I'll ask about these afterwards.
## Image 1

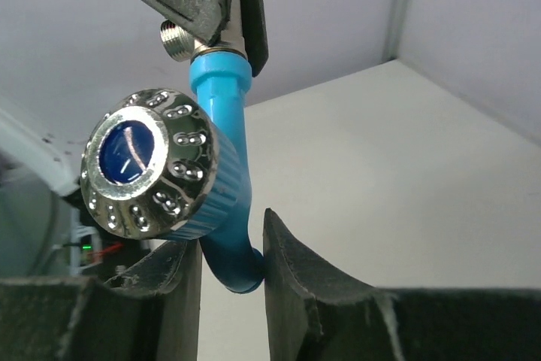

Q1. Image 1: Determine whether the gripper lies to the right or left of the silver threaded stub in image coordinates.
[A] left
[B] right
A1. [B]

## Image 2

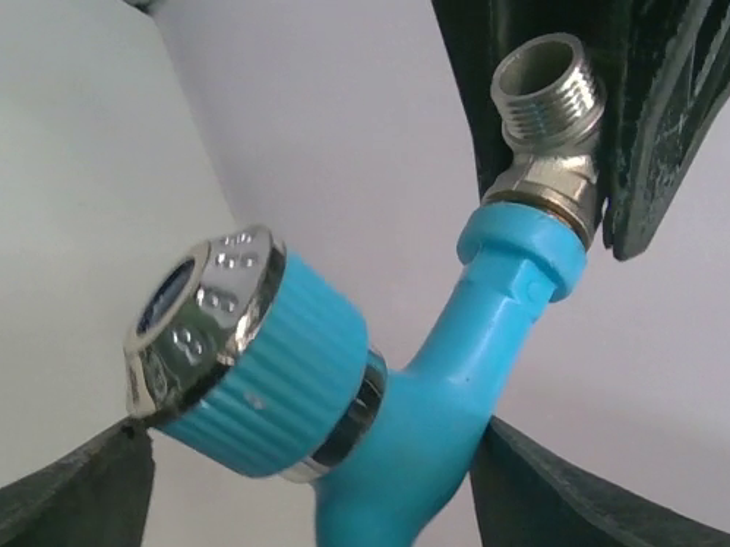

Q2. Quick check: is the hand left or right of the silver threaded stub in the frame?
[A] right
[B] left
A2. [B]

